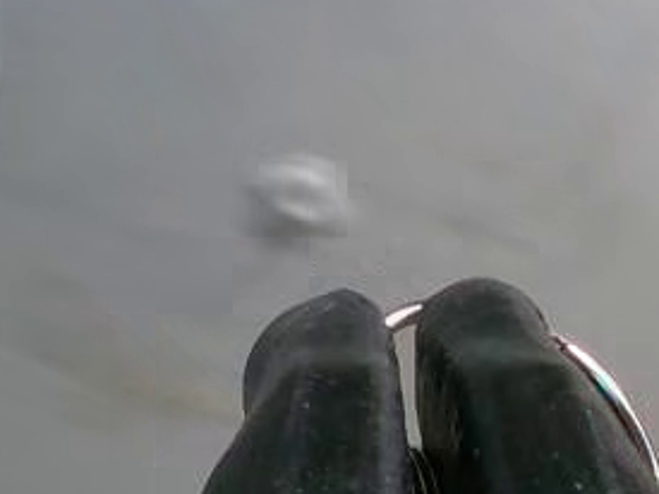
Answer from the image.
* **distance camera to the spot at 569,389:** 0.071 m
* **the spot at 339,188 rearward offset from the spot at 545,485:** 0.540 m
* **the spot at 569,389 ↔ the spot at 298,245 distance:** 0.528 m
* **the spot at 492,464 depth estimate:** 0.065 m
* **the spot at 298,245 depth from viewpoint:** 0.598 m
